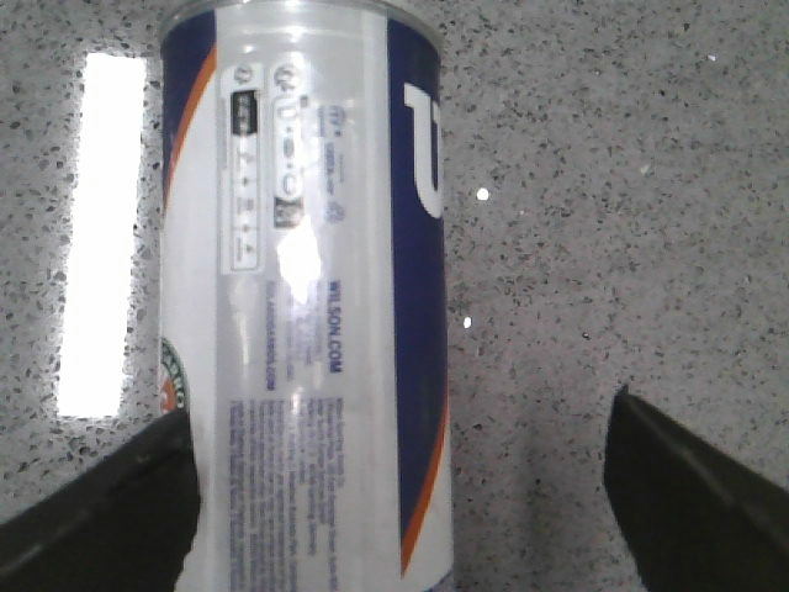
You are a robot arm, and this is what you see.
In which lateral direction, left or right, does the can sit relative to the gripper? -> Left.
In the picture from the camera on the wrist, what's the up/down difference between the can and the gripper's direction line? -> Up by 0.028 m.
